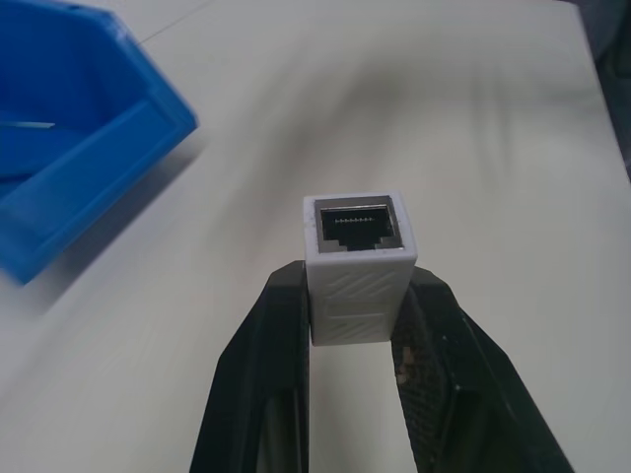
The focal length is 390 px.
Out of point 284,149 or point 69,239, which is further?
point 284,149

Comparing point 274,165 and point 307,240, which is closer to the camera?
point 307,240

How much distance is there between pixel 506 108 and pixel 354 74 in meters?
0.118

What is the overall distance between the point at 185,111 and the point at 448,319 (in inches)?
6.98

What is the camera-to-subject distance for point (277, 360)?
0.208 ft

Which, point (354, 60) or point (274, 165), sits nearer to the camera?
point (274, 165)

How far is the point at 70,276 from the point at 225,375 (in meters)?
0.145

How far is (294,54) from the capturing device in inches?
12.71

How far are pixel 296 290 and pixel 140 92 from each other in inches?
6.49

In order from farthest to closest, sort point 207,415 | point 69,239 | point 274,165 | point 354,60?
point 354,60 → point 274,165 → point 69,239 → point 207,415

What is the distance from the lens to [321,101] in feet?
0.922

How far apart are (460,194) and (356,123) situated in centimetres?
8.8

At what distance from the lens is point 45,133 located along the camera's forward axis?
0.758 feet

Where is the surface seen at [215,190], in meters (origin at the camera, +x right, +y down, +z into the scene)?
(-0.055, -0.026, 0.215)

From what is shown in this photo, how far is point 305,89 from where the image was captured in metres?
0.290

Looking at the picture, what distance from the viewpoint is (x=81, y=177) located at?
15.8cm

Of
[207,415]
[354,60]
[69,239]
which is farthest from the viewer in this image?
[354,60]

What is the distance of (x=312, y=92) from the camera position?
0.944 feet

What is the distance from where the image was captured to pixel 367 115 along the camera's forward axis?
27.3 cm

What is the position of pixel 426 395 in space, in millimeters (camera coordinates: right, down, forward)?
(19, 28, 68)

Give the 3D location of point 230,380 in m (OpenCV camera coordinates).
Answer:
(-0.014, 0.023, 0.062)

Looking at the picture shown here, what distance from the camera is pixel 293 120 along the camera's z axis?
264 mm

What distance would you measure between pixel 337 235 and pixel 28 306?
0.502ft
